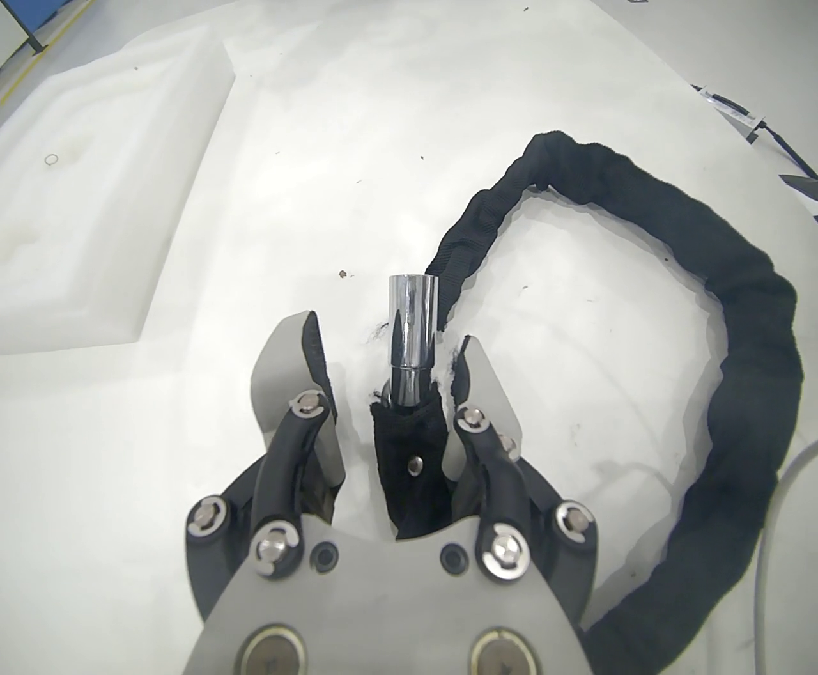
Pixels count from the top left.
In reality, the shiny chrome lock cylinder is 1.5 centimetres wide.
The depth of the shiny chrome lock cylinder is 10.7 centimetres.
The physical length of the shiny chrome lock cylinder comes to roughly 4.6 centimetres.
